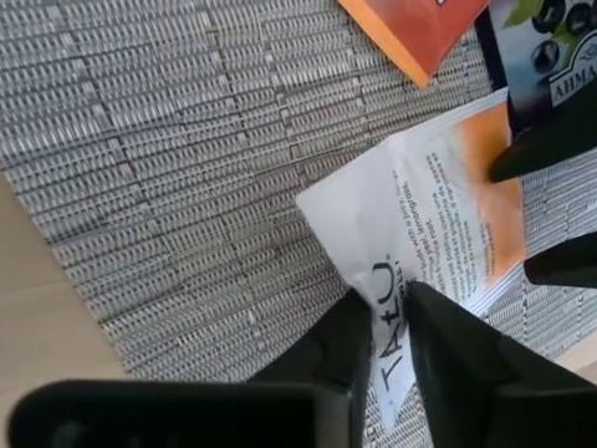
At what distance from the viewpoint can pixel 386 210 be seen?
105mm

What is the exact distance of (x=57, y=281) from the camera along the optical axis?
3.48 inches

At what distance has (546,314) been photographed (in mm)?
158

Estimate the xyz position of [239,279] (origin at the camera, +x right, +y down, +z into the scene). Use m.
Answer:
(-0.015, 0.014, 0.103)

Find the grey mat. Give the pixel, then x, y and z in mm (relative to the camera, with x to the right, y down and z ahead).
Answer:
(151,162), at (-31, -13, 88)

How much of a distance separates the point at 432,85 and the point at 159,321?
92 mm

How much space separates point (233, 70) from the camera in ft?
0.29

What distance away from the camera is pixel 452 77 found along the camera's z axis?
10.8cm

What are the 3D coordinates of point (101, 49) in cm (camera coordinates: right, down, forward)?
(-3.7, -3.3, 7.9)

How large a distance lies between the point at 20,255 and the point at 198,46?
5.5 cm

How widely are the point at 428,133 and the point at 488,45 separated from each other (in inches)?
1.22

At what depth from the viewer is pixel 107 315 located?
9.4 cm

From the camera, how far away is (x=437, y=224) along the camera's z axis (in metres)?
0.11

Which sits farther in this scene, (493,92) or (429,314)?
(493,92)

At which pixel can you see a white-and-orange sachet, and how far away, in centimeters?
(428, 260), 11.4 centimeters

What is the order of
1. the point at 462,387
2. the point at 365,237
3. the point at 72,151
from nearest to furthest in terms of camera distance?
the point at 462,387, the point at 72,151, the point at 365,237

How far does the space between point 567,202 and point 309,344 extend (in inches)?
5.01

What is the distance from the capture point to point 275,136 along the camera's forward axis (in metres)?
0.10

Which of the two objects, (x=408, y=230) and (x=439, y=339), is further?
(x=408, y=230)
